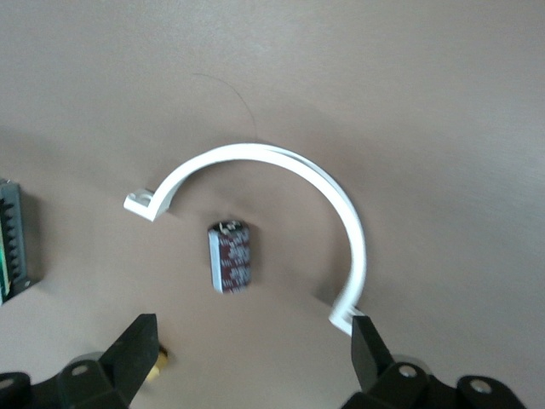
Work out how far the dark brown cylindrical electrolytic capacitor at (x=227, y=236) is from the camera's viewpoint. 9.3 in
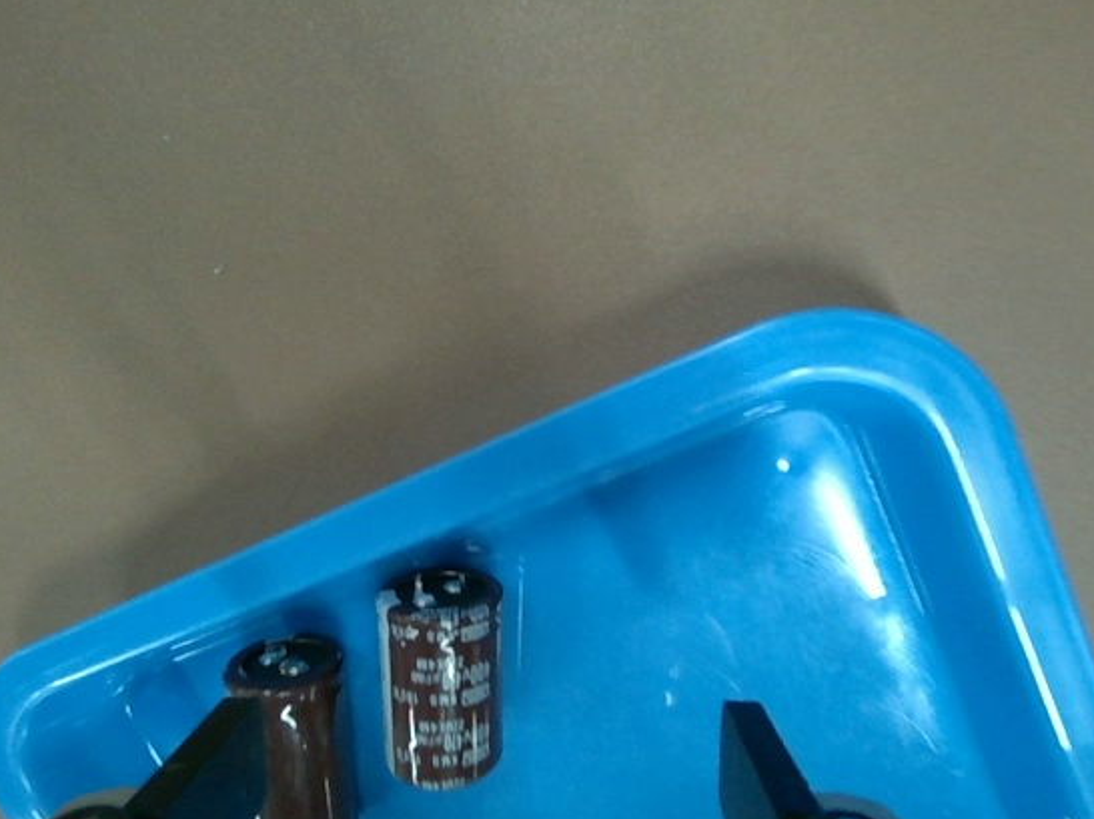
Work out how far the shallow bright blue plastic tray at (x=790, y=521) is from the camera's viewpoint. 7.2 in
